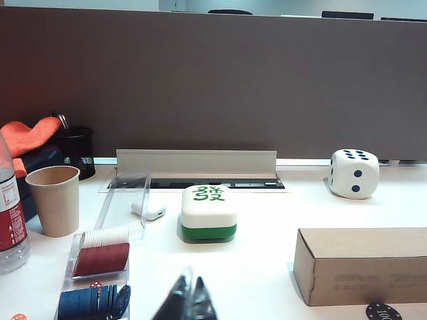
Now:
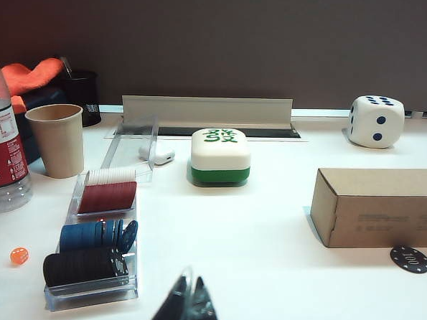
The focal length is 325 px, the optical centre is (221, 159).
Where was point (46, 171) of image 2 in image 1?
[42, 229]
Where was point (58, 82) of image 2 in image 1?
[55, 139]
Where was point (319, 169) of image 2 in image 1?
[299, 230]
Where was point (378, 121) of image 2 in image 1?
[355, 174]
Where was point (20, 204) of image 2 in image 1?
[18, 266]
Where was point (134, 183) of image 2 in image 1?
[127, 244]
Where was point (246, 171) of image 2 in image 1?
[233, 228]
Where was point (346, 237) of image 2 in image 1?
[326, 295]
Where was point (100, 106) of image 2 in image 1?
[95, 158]
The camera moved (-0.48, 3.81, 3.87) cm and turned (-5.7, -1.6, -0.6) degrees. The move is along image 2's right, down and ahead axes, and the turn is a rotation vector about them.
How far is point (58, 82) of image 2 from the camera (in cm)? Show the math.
Match in image 1: (55, 139)
Lens distortion: small
Corrected for the turn = (55, 139) rotated by (5.7, 1.6, 0.6) degrees = (65, 105)
Parallax in y = 105 - 82 = 23 px
Pixels from centre = 105 - 159 = -54 px
Depth = (focal length × move down - pixels from centre × move ahead) / parallax = (325 × 3.81 - (-54) × 3.87) / 23 = (1238.25 - (-208.98)) / 23 = 1447.23 / 23 = 62.9 cm
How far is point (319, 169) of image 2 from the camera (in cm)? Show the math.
Match in image 1: (299, 230)
Lens distortion: small
Corrected for the turn = (299, 230) rotated by (5.7, 1.6, 0.6) degrees = (307, 198)
Parallax in y = 198 - 169 = 29 px
Pixels from centre = 198 - 159 = 39 px
Depth = (focal length × move down - pixels from centre × move ahead) / parallax = (325 × 3.81 - 39 × 3.87) / 29 = (1238.25 - 150.93) / 29 = 1087.32 / 29 = 37.5 cm
